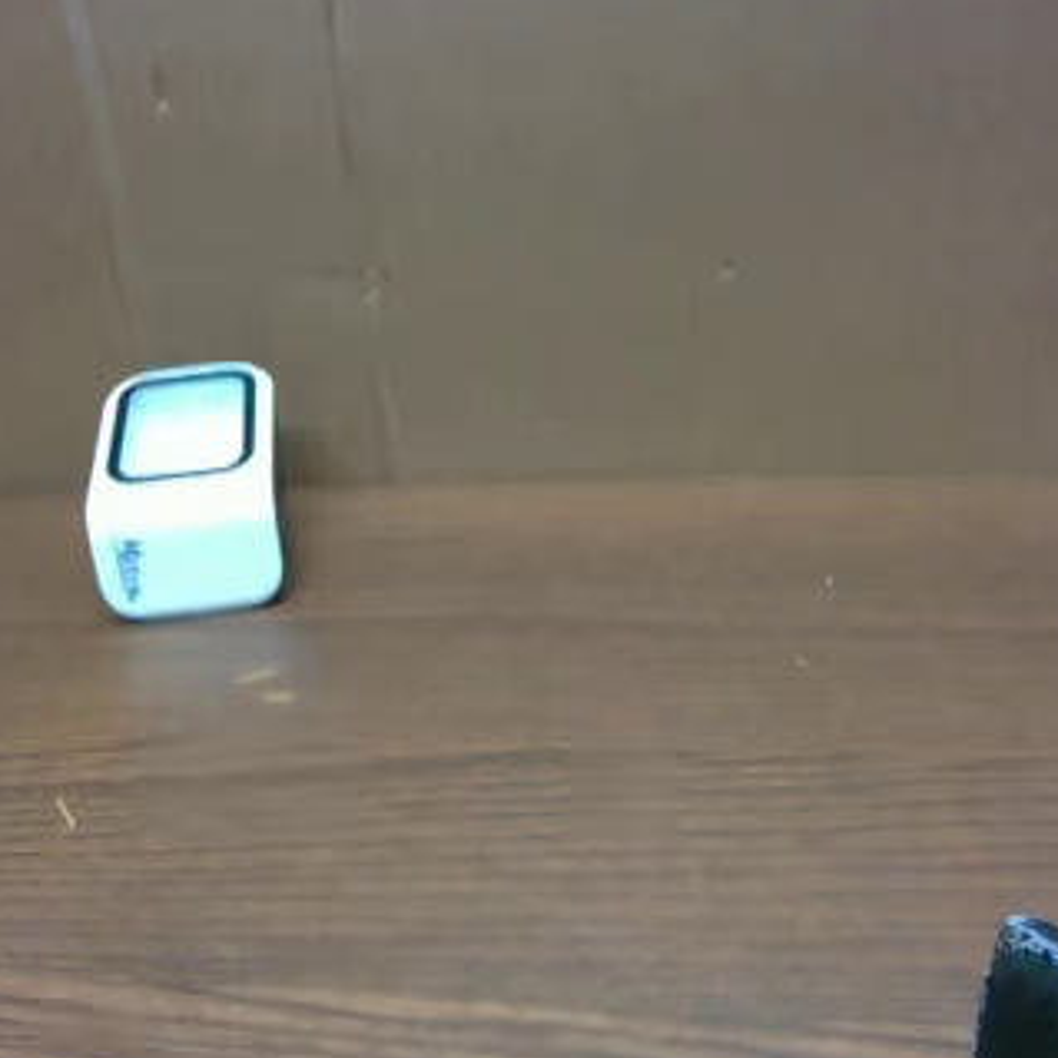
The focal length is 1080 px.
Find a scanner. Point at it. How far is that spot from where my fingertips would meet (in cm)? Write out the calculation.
Where the fingertips would meet: at (452, 978), depth ≈ 9.5 cm
Scanner: at (190, 492), depth ≈ 51.3 cm
Ahead = object depth − fingertip depth = 51.3 − 9.5 = 41.8 cm
Right of the fingertips ≈ -12.6 cm
Down from the fingertips ≈ -7.8 cm
Distance = √(ahead² + right² + down²) = √(41.8² + (-12.6)² + (-7.8)²) = 44.3 cm
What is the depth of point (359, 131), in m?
0.570
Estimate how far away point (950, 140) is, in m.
0.520
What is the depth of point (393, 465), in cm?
65.5
